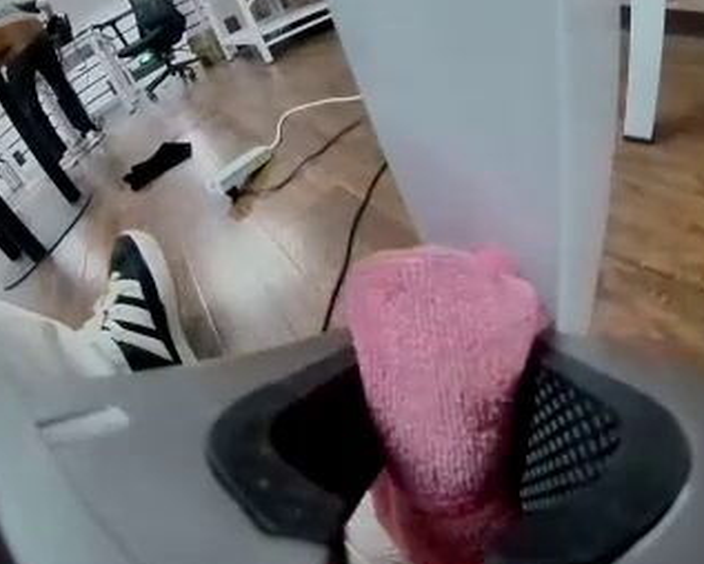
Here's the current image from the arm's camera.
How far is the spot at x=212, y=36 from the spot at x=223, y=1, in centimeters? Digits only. 36.3
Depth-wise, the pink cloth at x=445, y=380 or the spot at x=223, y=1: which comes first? pink cloth at x=445, y=380
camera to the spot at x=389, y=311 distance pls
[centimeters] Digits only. 9.2
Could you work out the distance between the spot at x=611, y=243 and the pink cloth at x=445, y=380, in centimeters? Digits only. 42.2
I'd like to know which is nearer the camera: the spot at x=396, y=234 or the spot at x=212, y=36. spot at x=396, y=234
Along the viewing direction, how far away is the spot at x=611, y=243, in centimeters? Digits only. 36.0
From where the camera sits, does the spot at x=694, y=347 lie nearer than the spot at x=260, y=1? Yep.
